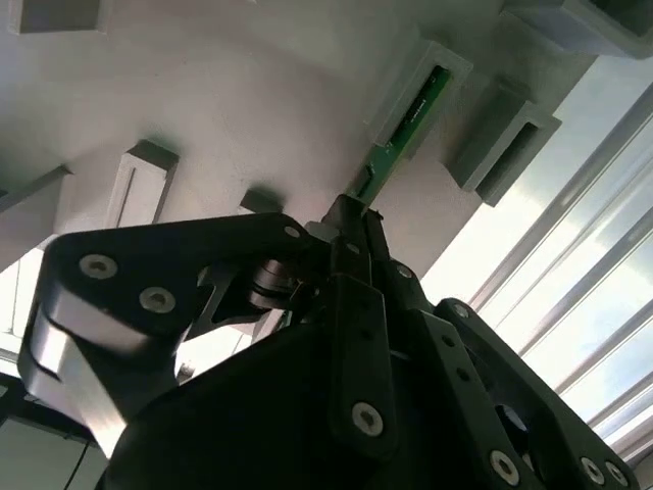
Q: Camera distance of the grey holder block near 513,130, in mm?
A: The grey holder block near 513,130 sits about 132 millimetres away.
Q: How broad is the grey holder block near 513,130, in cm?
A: About 3.4 centimetres, judging by the image.
